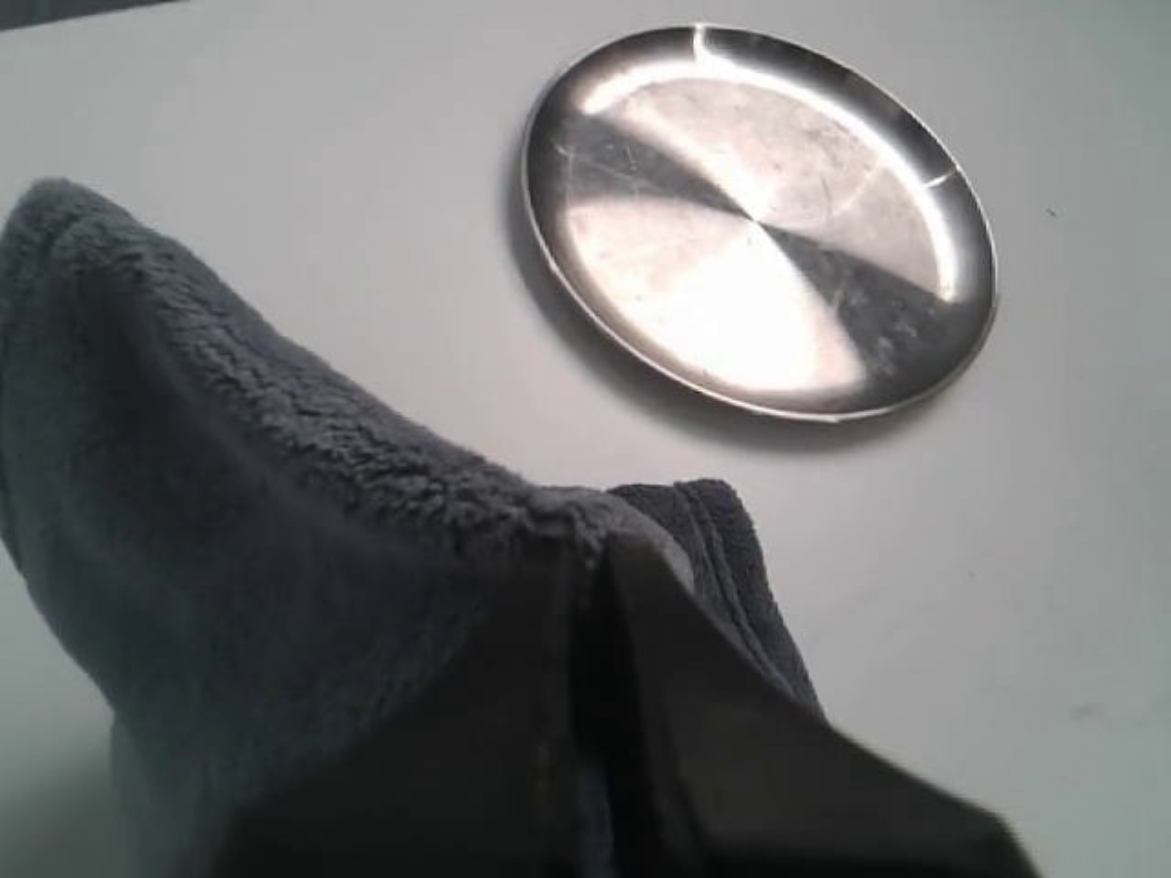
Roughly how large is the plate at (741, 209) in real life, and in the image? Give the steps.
Actual size ≈ 26.8 cm
Edges: (534, 110), (985, 336)
Apparent size = √((985 − 534)² + (336 − 110)²) = 504 px
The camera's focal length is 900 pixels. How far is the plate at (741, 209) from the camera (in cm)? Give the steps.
Distance from the camera = focal length × actual size / apparent size = 900 × 26.8 / 504 = 47.9 cm
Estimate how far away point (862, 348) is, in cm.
46.6
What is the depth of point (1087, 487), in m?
0.45
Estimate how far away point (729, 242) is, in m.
0.49
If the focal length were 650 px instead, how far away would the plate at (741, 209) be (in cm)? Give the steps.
Distance from the camera = focal length × actual size / apparent size = 650 × 26.8 / 504 = 34.6 cm
